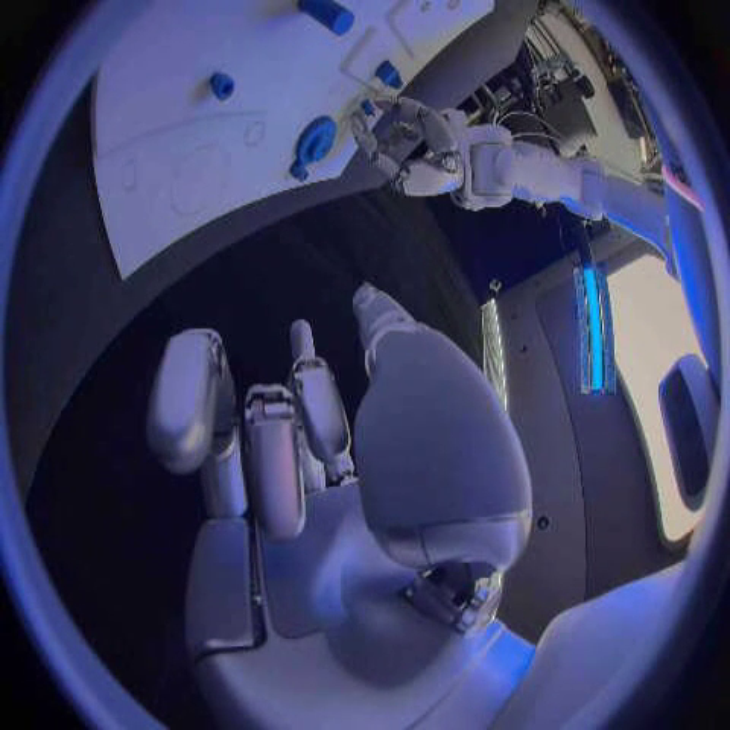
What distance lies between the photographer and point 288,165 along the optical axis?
0.208m

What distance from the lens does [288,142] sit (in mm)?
173

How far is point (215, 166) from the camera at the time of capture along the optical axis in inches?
4.91

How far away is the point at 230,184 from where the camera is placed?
0.523 ft

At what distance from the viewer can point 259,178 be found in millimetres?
189

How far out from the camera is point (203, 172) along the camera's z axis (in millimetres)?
118
